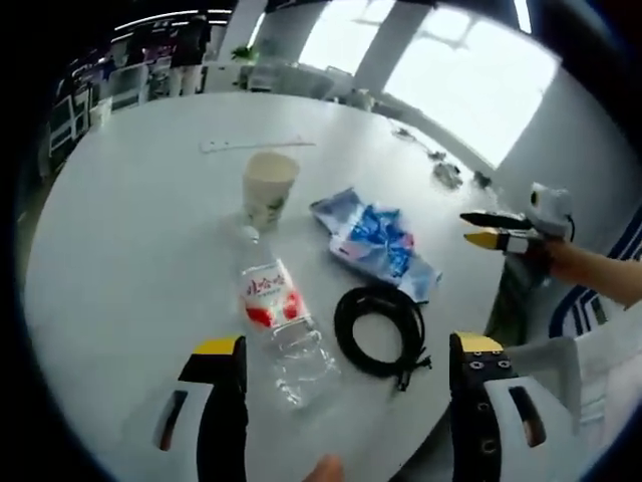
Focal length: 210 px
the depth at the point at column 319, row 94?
1310 millimetres.
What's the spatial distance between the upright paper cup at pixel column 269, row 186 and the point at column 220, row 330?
154 millimetres.
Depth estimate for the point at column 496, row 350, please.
75 millimetres.
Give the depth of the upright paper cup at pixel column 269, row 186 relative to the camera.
209 millimetres.
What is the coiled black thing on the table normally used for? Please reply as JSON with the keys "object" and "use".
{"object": "coiled black cable", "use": "connecting electronic devices to carry power or data"}
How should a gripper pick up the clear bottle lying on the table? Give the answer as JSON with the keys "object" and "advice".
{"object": "clear plastic bottle", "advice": "Close the jaws gently across the middle of its body, since thin plastic can crush or roll away, then lift it slowly."}
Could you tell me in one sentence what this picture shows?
A fisheye view over a white table in a bright room shows a paper cup, a clear plastic bottle, a blue crumpled packet and a coiled black cable, with gripper jaws in the foreground and another gripper held by a person at the right.
